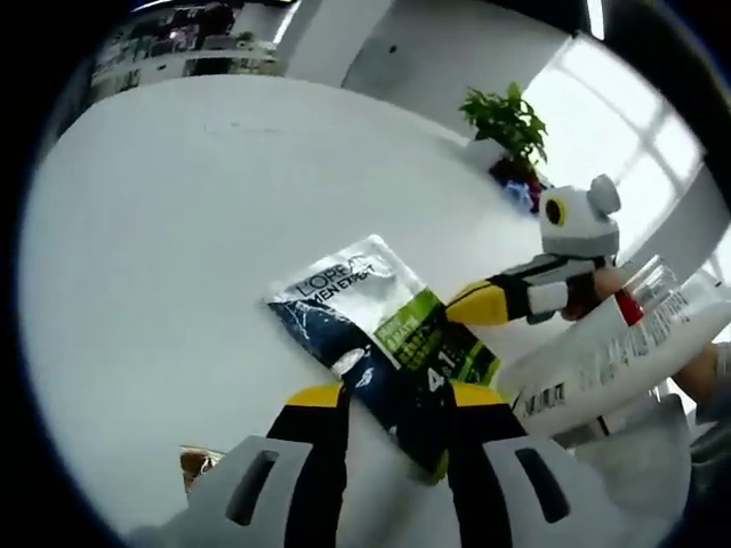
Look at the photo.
Find out if pixel (404, 145) is farther than 1100 mm from the camera
A. No
B. Yes
=> A
Estimate depth: pixel (233, 283).
A. 27 mm
B. 128 mm
C. 59 mm
=> B
Who is nearer to the camera, pixel (219, 434) or pixel (465, 380)?
A. pixel (465, 380)
B. pixel (219, 434)
=> B
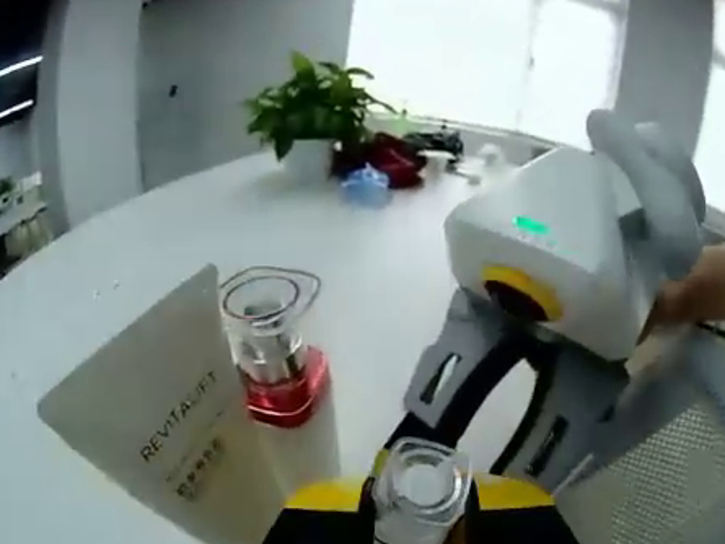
Find out if pixel (588, 100) is farther than 1100 mm from the camera
A. Yes
B. No
=> A
Estimate depth: pixel (194, 261).
A. 512 mm
B. 877 mm
C. 299 mm
=> A
Who is nearer to the camera, pixel (504, 61) or pixel (686, 305)?
A. pixel (504, 61)
B. pixel (686, 305)
=> B
